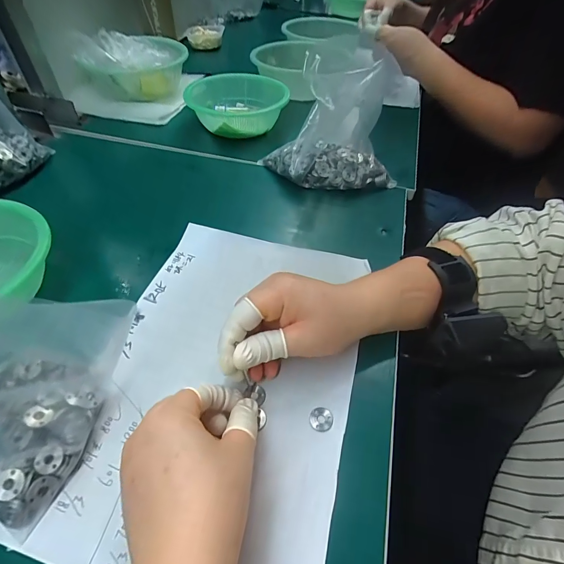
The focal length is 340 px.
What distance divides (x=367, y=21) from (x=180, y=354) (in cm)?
73.9

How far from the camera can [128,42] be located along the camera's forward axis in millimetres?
633

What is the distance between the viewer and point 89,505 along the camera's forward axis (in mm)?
214

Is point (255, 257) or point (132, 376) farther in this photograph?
point (255, 257)

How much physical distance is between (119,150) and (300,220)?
0.31 meters

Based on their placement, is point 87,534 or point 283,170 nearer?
point 87,534

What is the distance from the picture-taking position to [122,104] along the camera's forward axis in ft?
1.94

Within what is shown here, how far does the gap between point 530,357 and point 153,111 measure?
2.262 ft

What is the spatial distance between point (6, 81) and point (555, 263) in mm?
891

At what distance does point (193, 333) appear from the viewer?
30.1cm

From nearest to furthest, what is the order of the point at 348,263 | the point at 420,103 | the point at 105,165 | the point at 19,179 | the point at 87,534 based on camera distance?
1. the point at 87,534
2. the point at 348,263
3. the point at 19,179
4. the point at 105,165
5. the point at 420,103

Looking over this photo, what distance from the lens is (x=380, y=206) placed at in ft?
1.43

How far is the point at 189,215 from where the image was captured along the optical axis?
0.44 metres

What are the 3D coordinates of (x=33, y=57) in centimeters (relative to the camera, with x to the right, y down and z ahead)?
(-37.2, -33.5, 50.3)

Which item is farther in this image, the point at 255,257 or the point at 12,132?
the point at 12,132

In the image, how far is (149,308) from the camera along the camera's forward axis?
31.5 centimetres

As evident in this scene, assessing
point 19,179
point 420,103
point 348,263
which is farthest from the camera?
point 420,103

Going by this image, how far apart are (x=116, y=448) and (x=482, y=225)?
35.1 centimetres

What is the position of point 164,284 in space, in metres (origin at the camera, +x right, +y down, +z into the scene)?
(-0.117, 0.002, 0.335)

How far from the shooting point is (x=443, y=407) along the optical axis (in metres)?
0.47

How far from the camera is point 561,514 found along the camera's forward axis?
24.6 centimetres

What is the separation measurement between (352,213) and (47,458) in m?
0.38

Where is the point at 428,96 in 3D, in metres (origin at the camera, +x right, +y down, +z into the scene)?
(0.266, -0.336, 0.610)
